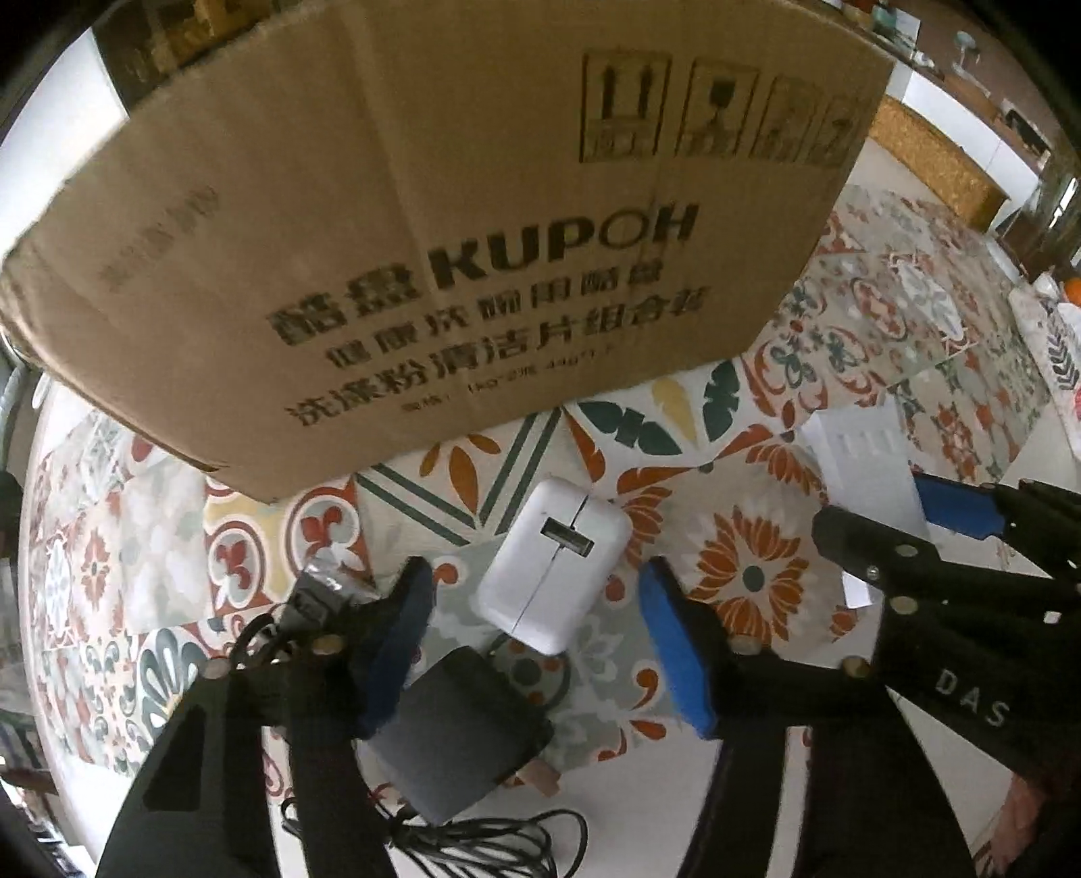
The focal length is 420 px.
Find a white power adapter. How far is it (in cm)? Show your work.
Pixel: (561, 550)
Edge pixels: (512, 636), (590, 496)
Span in the image = √((590 - 512)² + (636 - 496)²) = 160 px
Real span ≈ 4.2 cm
Distance from the camera = focal length × real span / span in the image = 420 × 4.2 / 160 = 11.0 cm
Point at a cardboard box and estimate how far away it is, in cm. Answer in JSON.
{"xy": [384, 229], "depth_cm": 6.8}
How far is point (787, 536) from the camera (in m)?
0.145
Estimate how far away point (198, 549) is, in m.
0.152
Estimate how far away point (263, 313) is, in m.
0.072
